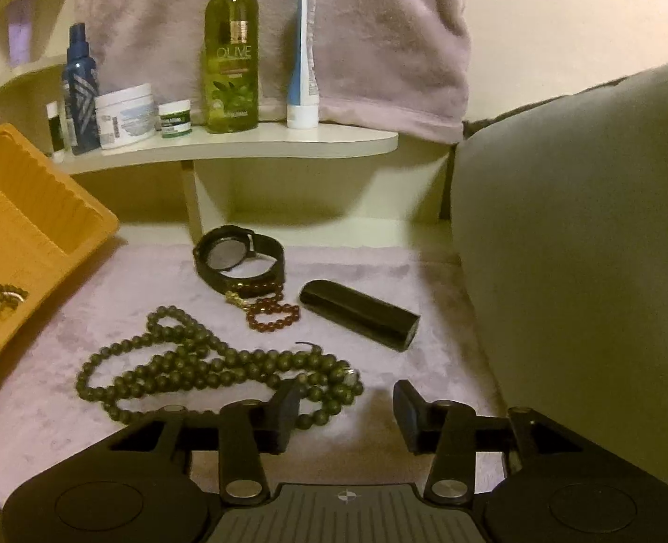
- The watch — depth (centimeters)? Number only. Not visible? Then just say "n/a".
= 27.4
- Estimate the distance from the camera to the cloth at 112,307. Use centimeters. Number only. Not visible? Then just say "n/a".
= 23.5
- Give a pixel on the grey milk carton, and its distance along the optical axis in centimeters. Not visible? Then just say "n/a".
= n/a
